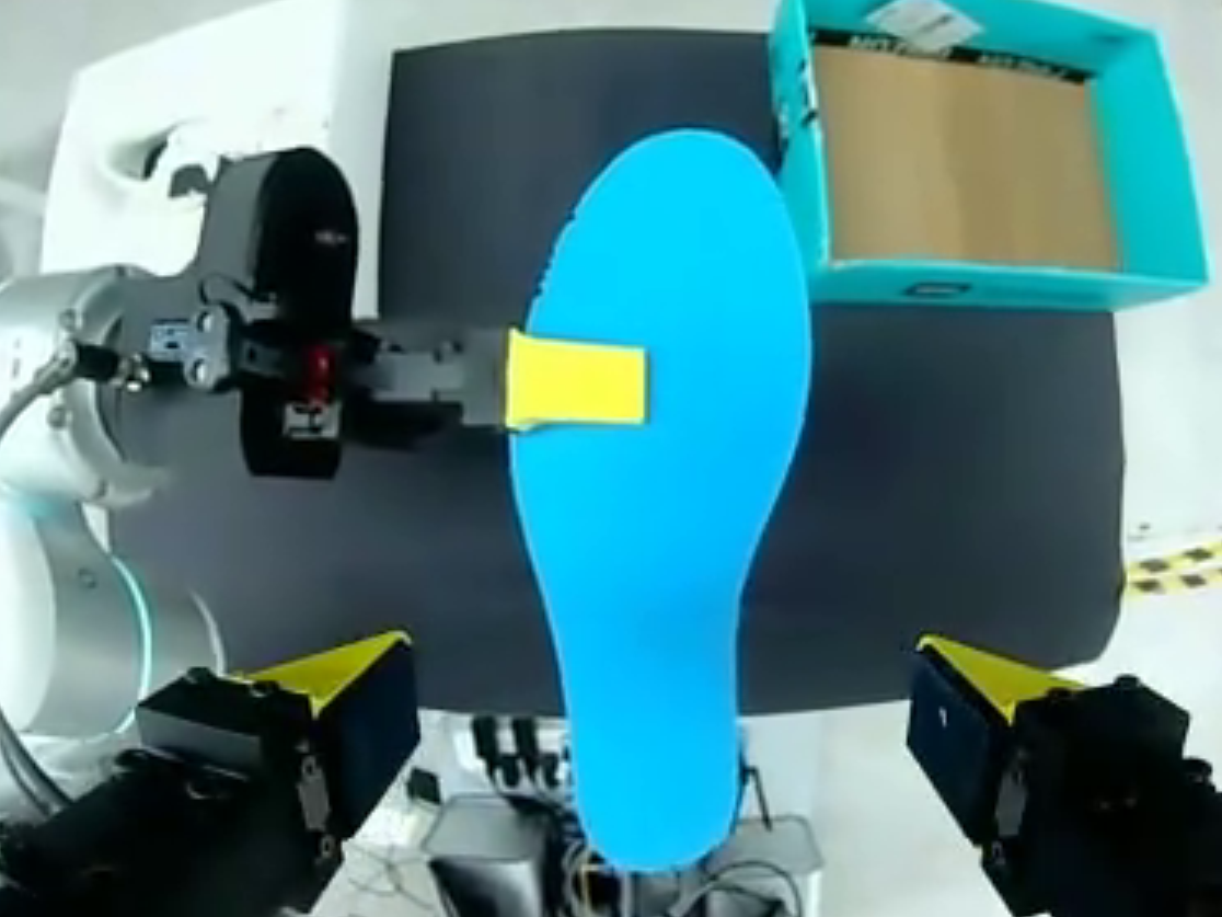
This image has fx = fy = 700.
Ranking the shoebox at [977, 159] and the insole at [658, 484] by depth, the farther comes out as the shoebox.
The estimated width of the insole at [658, 484] is 79 mm.
